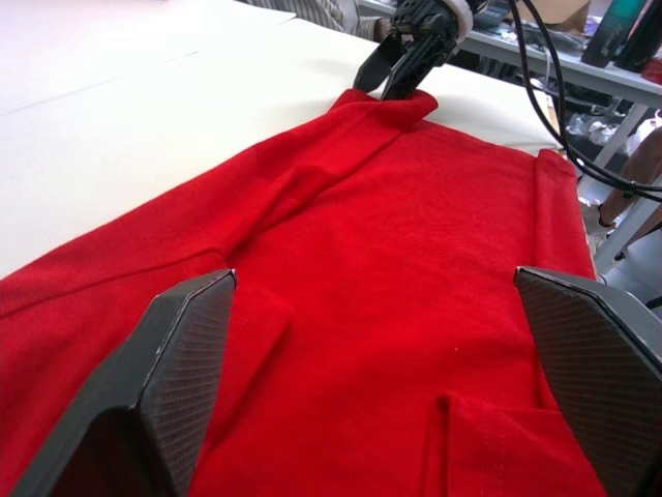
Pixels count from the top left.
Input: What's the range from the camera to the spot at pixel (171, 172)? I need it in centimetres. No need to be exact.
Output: roughly 26 cm
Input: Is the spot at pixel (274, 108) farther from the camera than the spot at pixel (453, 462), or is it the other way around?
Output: the spot at pixel (274, 108)
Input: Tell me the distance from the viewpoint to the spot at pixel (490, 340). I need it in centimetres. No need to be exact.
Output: roughly 19 cm
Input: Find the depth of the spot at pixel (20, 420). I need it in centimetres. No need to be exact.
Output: roughly 13 cm
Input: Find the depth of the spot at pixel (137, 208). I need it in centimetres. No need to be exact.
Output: roughly 21 cm
